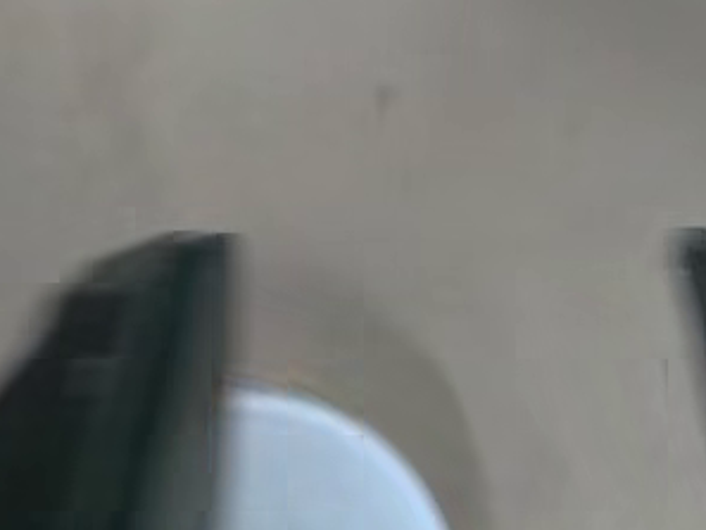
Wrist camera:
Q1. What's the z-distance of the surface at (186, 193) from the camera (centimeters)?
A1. about 15.8 cm

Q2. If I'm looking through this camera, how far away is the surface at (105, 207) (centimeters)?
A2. about 15.9 cm

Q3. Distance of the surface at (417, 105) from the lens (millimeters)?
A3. about 155 mm

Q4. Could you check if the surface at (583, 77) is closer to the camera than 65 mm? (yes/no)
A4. no

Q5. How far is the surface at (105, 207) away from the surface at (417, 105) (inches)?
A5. about 2.2 in

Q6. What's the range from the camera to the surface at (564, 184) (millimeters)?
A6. about 151 mm

